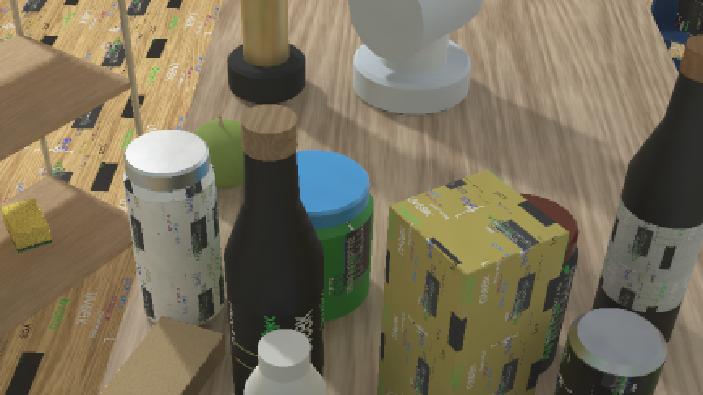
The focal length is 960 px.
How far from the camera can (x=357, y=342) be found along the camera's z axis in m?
0.705

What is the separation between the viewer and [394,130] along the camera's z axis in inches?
37.15

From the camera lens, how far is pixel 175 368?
25.61 inches

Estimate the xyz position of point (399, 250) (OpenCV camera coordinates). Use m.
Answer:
(0.027, 0.030, 0.535)

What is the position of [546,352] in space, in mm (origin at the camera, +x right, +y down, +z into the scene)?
(135, 107, 664)

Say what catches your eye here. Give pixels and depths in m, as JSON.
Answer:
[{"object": "bottle", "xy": [669, 193], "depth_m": 0.624}, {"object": "box", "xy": [464, 327], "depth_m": 0.507}]

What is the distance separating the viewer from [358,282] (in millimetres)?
713

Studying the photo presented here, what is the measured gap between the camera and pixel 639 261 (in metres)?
0.660

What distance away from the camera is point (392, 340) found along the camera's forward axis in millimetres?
576

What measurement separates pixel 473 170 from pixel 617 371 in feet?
1.315

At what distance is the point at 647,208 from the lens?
2.090ft

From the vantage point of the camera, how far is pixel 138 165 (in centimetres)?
63.4
